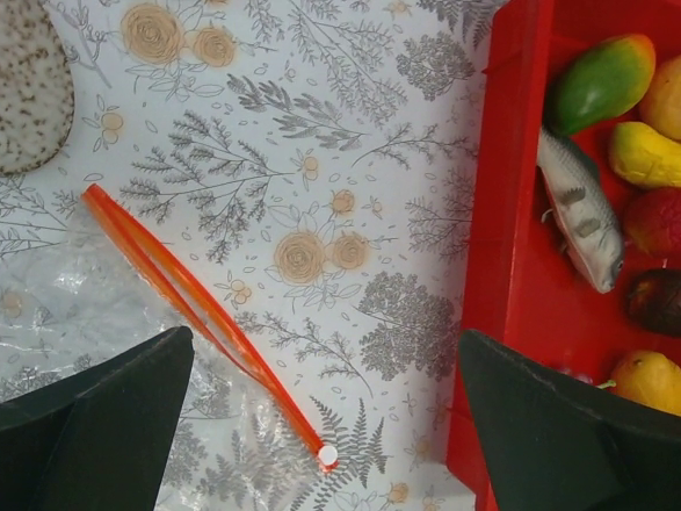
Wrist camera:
Operator: In the camera's view, shifting the gripper which way, right or left, would narrow the sideways gap to the silver fish?
A. right
B. left
Robot: A
Operator: With the gripper at the image centre, which of its sides is more likely to bump the silver fish, left or right?
A. right
B. left
Robot: A
